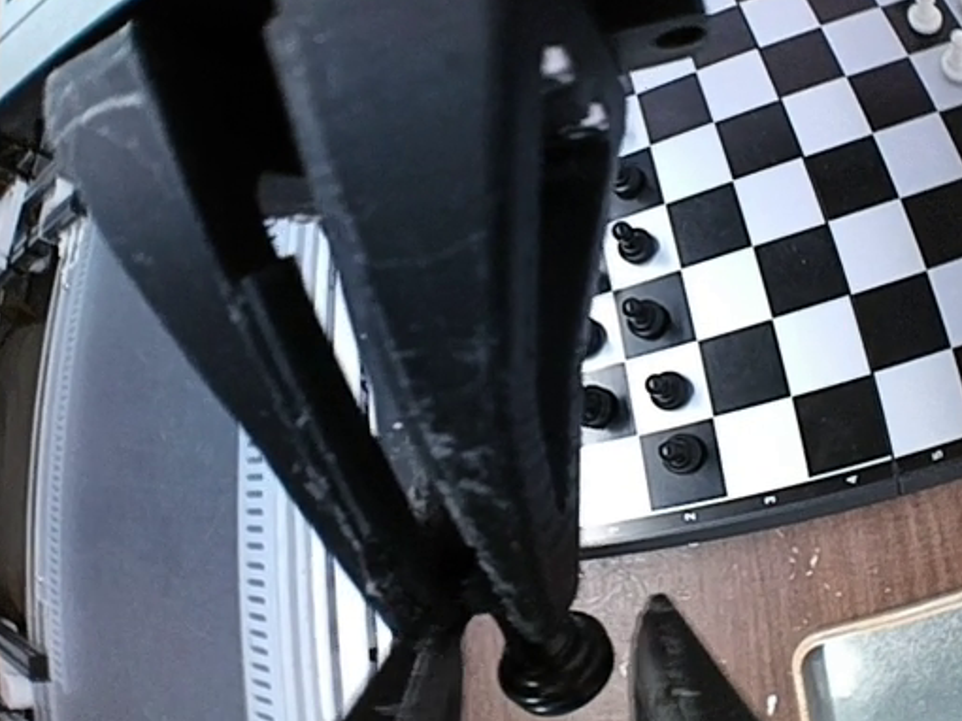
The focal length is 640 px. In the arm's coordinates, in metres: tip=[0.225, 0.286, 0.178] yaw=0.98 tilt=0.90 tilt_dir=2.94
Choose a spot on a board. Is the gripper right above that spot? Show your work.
Board: at (862, 318)
Spot straight below the gripper: (546, 624)
Offset right in the picture ≈ 0.064 m
Offset up in the picture ≈ 0.085 m
Picture right, in the arm's axes = (cos(yaw), sin(yaw)) = (cos(0.98), sin(0.98)) = (0.557, 0.830)
Picture up, in the arm's axes = (-sin(yaw), cos(yaw)) = (-0.830, 0.557)
Move = offset right * picture right + offset up * picture up = 0.064 * (0.557, 0.830) + 0.085 * (-0.830, 0.557) = (-0.035, 0.100) m
Goal = tip + move = (0.225, 0.286) + (-0.035, 0.100) = (0.190, 0.386) m
Length of the move = sqrt((-0.035)^2 + 0.100^2) = 0.106 m
Lined up (within 0.02 m)? 0.106 >= 0.02, so no
